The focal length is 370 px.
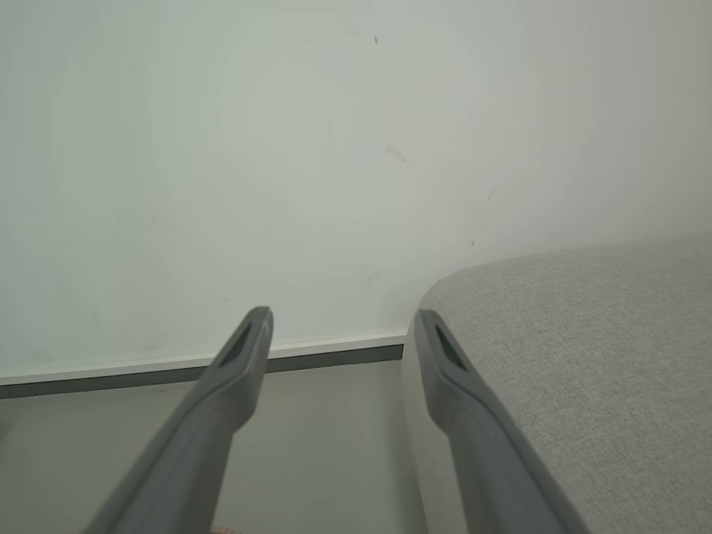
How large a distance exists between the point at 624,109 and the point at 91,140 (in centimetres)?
85.0

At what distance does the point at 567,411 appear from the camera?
23.5 cm

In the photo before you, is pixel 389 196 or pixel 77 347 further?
pixel 77 347

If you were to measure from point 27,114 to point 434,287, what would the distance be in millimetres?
678

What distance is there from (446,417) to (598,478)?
188 mm

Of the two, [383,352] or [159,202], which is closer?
[159,202]

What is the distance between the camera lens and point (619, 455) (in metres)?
0.200

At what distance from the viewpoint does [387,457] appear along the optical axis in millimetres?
589

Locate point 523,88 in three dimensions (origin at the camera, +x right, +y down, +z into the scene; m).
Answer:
(0.253, -0.271, 0.568)

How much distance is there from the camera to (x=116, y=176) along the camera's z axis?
60.3cm

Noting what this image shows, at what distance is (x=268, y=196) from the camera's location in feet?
2.062

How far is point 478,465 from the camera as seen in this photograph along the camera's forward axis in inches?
2.46

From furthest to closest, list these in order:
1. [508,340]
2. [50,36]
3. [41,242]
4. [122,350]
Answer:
[122,350] > [41,242] > [50,36] > [508,340]

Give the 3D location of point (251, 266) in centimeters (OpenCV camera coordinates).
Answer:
(-20.1, 0.0, 68.5)

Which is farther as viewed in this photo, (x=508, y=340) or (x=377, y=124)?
(x=377, y=124)

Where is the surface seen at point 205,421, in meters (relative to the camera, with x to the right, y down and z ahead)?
(-0.030, 0.031, 0.069)

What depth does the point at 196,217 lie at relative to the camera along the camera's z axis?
639 mm

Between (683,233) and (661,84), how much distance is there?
0.939 ft

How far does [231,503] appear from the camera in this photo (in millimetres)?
532

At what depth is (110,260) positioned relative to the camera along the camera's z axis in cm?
66.7

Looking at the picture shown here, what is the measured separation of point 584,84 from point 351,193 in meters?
0.393

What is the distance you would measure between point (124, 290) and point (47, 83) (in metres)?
0.362

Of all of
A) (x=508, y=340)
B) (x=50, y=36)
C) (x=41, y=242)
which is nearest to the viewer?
(x=508, y=340)
